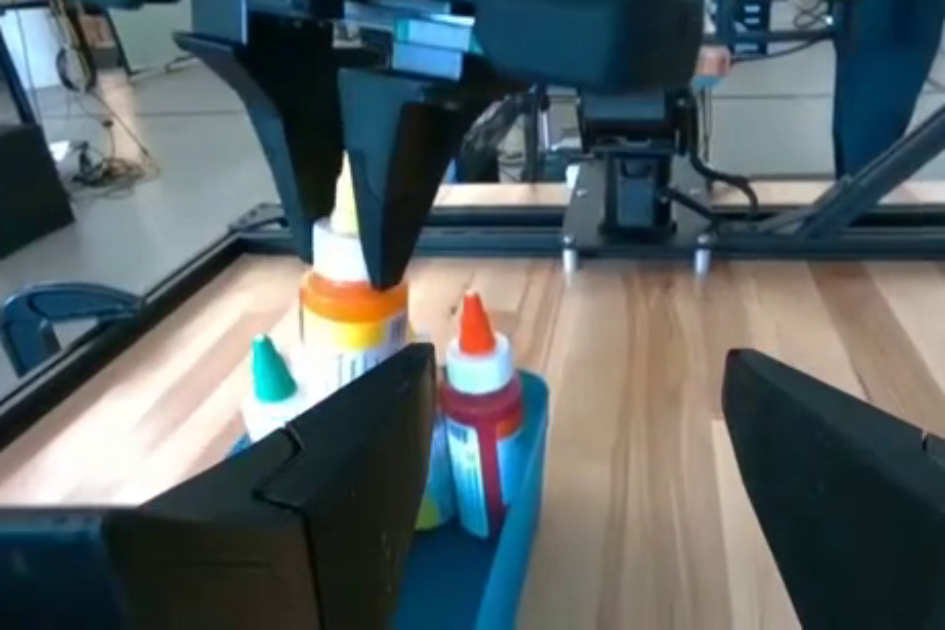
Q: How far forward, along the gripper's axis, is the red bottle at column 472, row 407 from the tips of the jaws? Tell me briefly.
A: Approximately 14.2 centimetres.
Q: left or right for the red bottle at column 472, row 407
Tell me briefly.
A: I'm going with left.
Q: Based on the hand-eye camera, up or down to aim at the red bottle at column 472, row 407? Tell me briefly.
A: Down, as the camera sees it.
